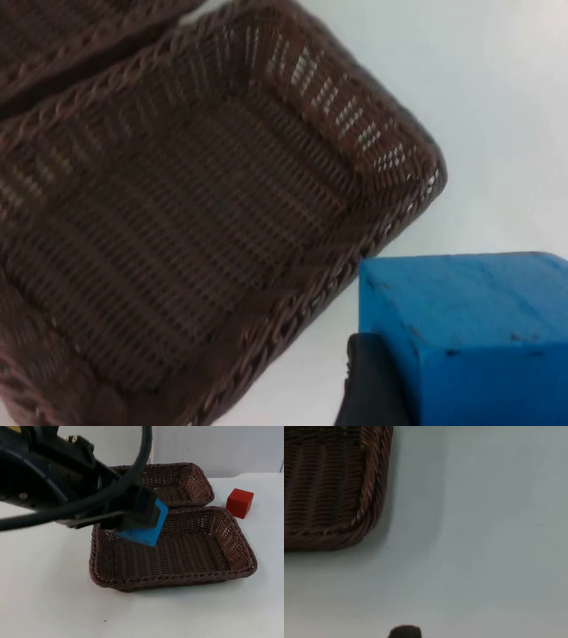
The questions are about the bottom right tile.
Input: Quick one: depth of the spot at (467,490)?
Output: 52.1 cm
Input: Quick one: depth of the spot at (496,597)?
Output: 44.4 cm
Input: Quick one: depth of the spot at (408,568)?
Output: 46.8 cm
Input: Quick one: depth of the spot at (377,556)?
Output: 47.8 cm
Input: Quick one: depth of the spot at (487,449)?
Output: 55.6 cm
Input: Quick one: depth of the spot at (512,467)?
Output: 53.7 cm
